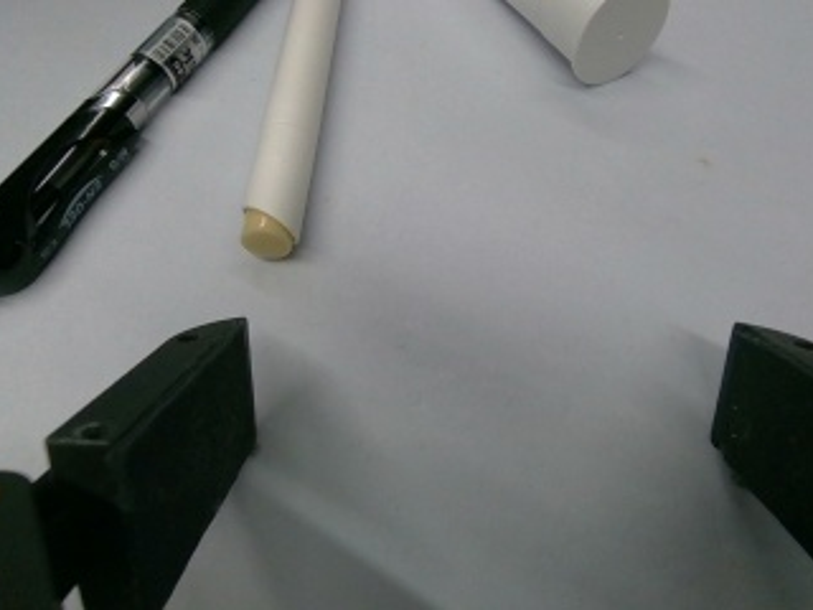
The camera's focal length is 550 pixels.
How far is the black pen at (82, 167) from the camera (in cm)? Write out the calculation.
Real size ≈ 1.5 cm
Endpoints: (50, 135), (102, 187)
Size in pixels = √((102 − 50)² + (187 − 135)²) = 74 px
Depth = focal length × real size / size in pixels = 550 × 1.5 / 74 = 11.1 cm
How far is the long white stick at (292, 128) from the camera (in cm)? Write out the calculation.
Real size ≈ 1.1 cm
Endpoints: (266, 123), (318, 133)
Size in pixels = √((318 − 266)² + (133 − 123)²) = 53 px
Depth = focal length × real size / size in pixels = 550 × 1.1 / 53 = 11.4 cm
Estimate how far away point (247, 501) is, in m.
0.094
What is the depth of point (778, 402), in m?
0.071
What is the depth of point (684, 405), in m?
0.103
